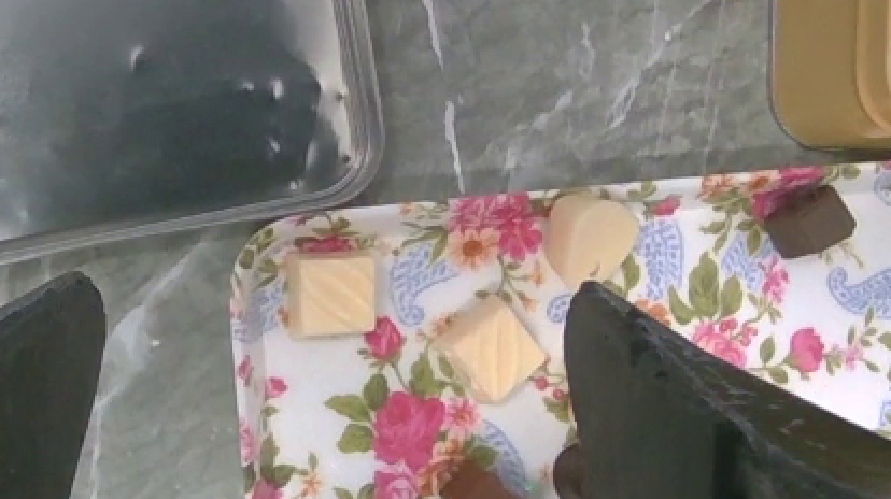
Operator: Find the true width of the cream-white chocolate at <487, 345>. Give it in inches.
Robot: Somewhere near 1.0in.
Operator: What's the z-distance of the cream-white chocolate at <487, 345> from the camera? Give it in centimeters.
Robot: Maybe 29.5cm.
